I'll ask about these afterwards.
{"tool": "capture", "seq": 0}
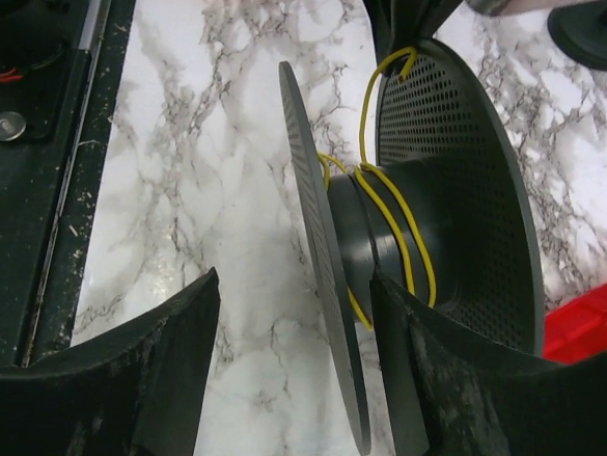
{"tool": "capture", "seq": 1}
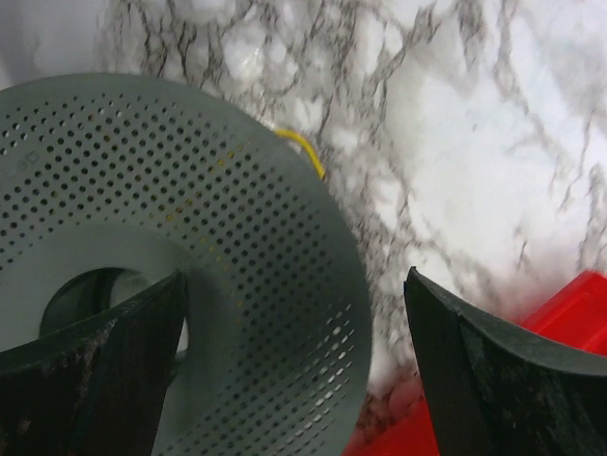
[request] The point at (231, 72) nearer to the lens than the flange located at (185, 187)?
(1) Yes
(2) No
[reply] (2) No
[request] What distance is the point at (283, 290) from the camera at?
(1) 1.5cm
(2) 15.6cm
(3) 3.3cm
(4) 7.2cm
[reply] (2) 15.6cm
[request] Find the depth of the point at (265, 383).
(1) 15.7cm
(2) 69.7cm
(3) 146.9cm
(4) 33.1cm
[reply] (1) 15.7cm
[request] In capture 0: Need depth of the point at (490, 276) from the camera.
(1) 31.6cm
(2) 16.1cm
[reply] (2) 16.1cm
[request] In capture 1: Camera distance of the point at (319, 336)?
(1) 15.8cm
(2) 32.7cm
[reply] (1) 15.8cm
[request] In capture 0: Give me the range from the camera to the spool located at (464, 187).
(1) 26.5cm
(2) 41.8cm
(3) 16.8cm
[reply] (3) 16.8cm
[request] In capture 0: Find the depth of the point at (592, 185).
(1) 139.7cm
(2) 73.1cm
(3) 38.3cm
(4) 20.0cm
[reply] (3) 38.3cm
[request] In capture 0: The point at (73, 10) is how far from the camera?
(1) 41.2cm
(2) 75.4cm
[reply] (1) 41.2cm
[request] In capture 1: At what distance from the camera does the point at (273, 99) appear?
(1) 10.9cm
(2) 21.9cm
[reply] (2) 21.9cm
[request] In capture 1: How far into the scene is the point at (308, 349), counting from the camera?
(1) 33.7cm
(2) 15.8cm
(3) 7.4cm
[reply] (2) 15.8cm
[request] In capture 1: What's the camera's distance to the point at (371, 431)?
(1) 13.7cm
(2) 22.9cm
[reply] (2) 22.9cm
